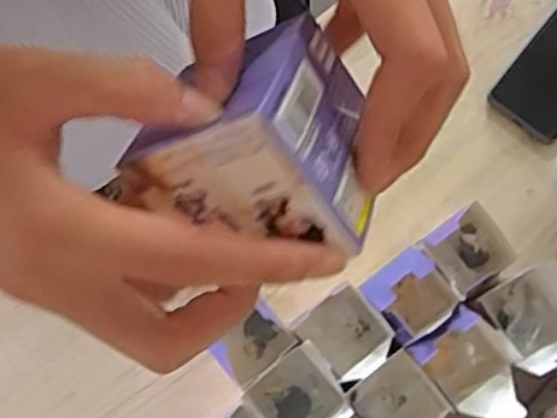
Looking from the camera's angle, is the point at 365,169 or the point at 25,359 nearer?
the point at 365,169

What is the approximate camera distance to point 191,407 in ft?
2.144

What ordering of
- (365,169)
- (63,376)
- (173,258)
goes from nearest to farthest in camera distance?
(173,258)
(365,169)
(63,376)

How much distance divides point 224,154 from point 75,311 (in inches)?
2.72

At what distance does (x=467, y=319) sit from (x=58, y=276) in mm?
422

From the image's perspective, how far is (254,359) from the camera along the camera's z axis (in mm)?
643

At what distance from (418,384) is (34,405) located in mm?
341

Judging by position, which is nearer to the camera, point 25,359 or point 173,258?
point 173,258

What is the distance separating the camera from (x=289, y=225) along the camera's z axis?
22.2 cm

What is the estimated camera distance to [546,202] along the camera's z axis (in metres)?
0.664

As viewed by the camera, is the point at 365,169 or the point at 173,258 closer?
the point at 173,258

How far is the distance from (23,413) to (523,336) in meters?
0.441

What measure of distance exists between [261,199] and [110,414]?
1.664ft

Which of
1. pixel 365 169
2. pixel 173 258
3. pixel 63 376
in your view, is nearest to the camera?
pixel 173 258

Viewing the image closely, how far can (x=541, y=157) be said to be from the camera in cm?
68.0

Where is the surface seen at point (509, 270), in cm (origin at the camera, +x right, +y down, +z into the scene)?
(19.3, 5.0, 61.9)

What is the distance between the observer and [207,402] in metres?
0.649

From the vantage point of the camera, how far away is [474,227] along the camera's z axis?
0.631 m

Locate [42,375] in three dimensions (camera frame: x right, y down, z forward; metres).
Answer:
(-0.213, 0.148, 0.682)

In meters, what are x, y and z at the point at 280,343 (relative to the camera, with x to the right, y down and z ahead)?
(0.002, 0.112, 0.632)

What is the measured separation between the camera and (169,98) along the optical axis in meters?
0.218

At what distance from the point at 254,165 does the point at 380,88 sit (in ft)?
0.150

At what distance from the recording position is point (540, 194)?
666mm
